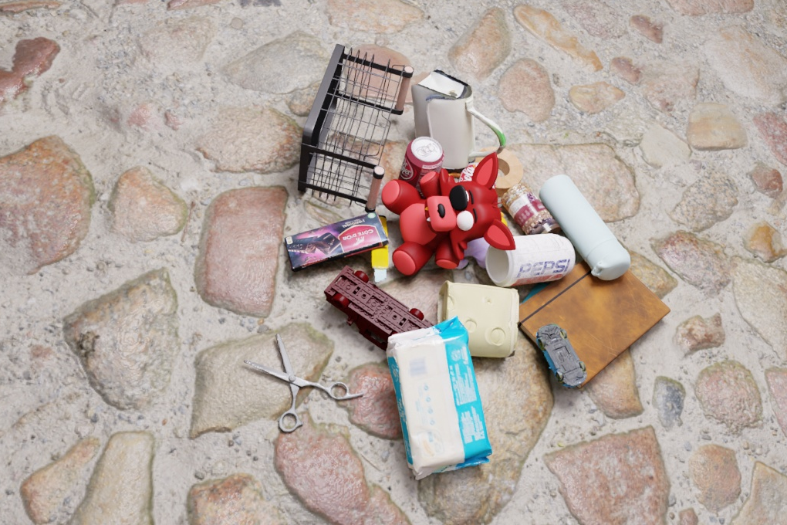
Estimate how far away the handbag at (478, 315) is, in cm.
108.6
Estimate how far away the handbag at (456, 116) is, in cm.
120.3
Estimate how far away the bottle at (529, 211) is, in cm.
123.4
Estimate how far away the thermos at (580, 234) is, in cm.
122.6
